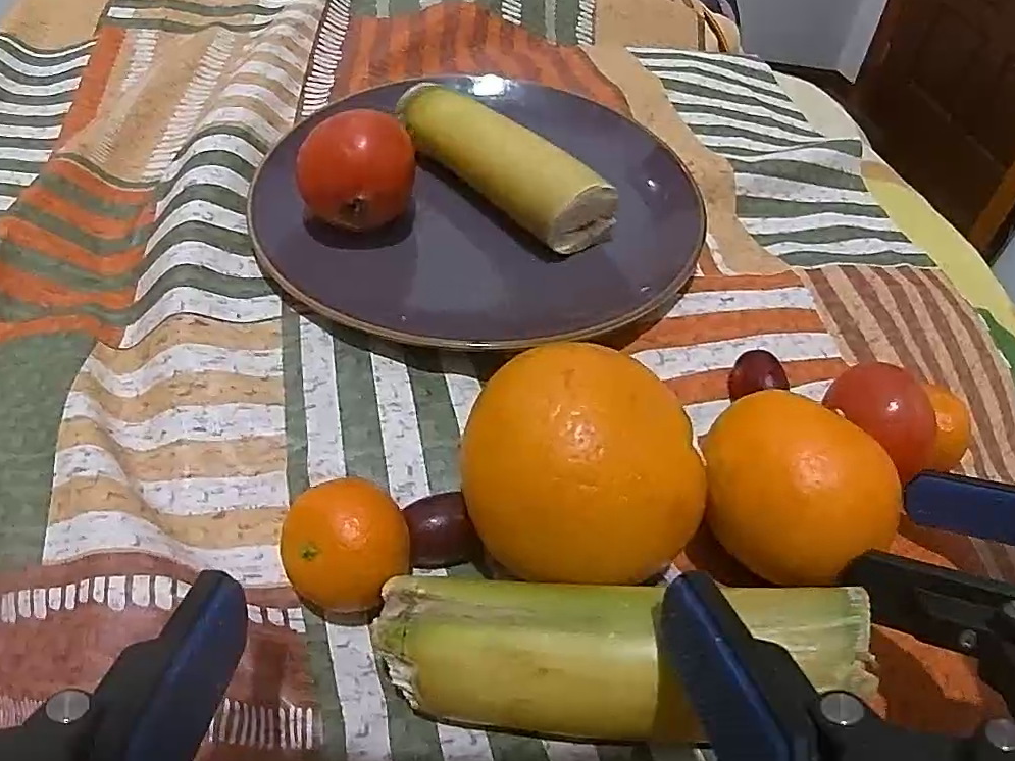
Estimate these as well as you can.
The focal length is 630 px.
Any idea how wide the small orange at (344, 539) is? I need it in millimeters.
About 32 mm.

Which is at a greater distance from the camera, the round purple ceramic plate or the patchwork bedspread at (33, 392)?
The round purple ceramic plate.

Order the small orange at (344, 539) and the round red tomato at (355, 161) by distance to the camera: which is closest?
The small orange.

